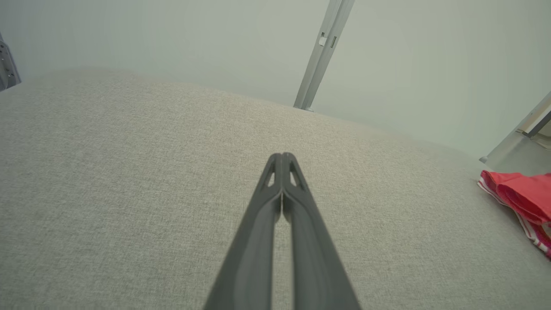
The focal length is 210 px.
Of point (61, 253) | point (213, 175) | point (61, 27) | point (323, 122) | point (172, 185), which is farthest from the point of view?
point (61, 27)

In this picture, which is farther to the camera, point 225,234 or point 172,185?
point 172,185

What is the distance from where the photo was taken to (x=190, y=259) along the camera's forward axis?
17.2 centimetres

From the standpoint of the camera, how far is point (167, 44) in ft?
2.141

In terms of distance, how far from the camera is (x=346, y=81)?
0.763 m

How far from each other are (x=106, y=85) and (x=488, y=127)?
1.363 metres

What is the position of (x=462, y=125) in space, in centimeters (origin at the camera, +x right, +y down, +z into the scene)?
(82.0, -9.1, 90.3)

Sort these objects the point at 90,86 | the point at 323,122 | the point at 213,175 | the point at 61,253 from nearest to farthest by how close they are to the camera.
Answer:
the point at 61,253, the point at 213,175, the point at 90,86, the point at 323,122

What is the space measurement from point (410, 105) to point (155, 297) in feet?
3.170

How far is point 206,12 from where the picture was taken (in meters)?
0.610

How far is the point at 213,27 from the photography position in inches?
24.91

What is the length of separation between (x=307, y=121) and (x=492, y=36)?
0.804 meters

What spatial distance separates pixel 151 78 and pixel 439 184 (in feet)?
1.859

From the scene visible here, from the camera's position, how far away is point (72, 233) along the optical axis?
0.528ft

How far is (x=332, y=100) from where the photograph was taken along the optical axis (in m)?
0.807

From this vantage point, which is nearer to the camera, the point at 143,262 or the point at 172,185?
the point at 143,262

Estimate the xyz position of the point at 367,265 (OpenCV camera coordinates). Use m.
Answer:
(0.093, 0.121, 0.210)

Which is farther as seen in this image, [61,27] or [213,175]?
[61,27]

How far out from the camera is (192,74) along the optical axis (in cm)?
71.0

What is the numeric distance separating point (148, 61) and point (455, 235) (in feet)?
2.851

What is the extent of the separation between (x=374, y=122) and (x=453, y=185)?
1.729 feet

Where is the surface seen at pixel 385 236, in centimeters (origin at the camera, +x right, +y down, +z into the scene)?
(12.8, 10.4, 24.3)

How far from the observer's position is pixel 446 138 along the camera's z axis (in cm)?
94.1
